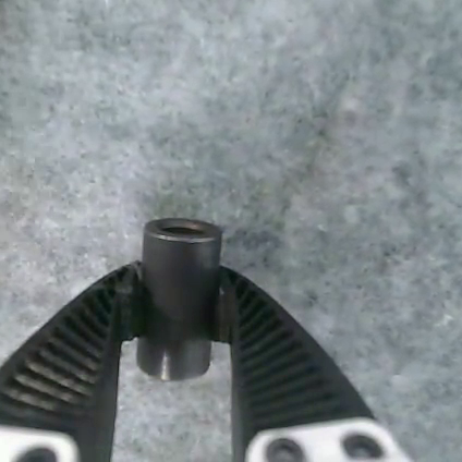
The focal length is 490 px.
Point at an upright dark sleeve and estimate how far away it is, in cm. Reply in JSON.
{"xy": [178, 254], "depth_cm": 11.1}
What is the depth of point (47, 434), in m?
0.075
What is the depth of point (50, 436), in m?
0.074
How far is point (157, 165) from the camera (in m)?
0.128
